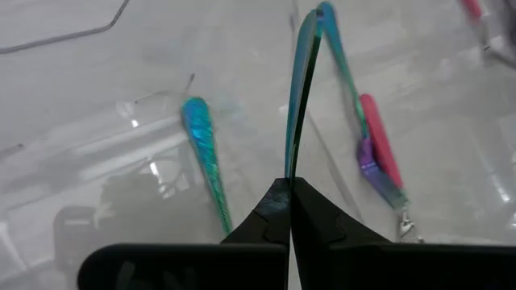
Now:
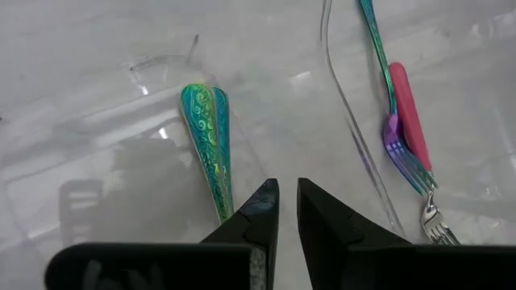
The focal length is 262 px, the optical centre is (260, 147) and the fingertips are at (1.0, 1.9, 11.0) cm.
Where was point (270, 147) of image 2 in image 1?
[256, 168]
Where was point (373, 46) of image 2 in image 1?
[345, 80]
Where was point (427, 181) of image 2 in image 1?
[401, 198]
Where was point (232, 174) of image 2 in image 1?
[226, 192]
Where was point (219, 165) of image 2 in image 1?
[218, 179]
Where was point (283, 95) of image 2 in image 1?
[267, 125]
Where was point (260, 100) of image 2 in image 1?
[245, 130]
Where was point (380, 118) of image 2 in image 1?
[355, 142]
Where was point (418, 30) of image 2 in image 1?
[388, 66]
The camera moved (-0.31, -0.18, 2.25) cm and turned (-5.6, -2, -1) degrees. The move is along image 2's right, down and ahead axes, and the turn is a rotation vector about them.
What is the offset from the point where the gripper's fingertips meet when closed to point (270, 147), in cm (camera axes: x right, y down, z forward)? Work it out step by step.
Match in image 1: (256, 168)
Lens distortion: small
With the camera's turn undone = (256, 168) rotated by (5.6, 2, 1) degrees = (265, 142)
Shift in x = 265 − 270 = -5 px, too small to triangulate
Depth ≈ 17.6 cm
Right of the camera = (x − centre x) × depth / focal length = (270 − 260) × 17.6 / 262 = 0.7 cm
Down from the camera = (y − centre y) × depth / focal length = (147 − 147) × 17.6 / 262 = 0.0 cm
Offset = (right, down, depth) − fingertips = (0.7, 0.0, 17.6) − (1.0, 1.9, 11.0) = (-0.3, -1.9, 6.6) cm
Is that point where the fingertips would close? no
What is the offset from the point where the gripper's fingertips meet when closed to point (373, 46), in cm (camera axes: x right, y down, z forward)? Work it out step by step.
Match in image 1: (345, 80)
Lens distortion: small
With the camera's turn undone = (345, 80) rotated by (5.6, 2, 1) degrees = (359, 53)
Shift in x = 359 − 373 = -14 px
Pixels from centre = 359 − 260 = 99 px
Depth = (focal length × move right − pixels from centre × move ahead) / shift = (262 × (-0.31) − 99 × 2.25) / (-14) = (-81.22 − 222.75) / (-14) = -303.97 / (-14) = 21.7 cm
Right of the camera ≈ 9.5 cm
Down from the camera ≈ -8.5 cm
Offset = (right, down, depth) − fingertips = (9.5, -8.5, 21.7) − (1.0, 1.9, 11.0) = (8.5, -10.4, 10.7) cm
Is that point where the fingertips would close? no
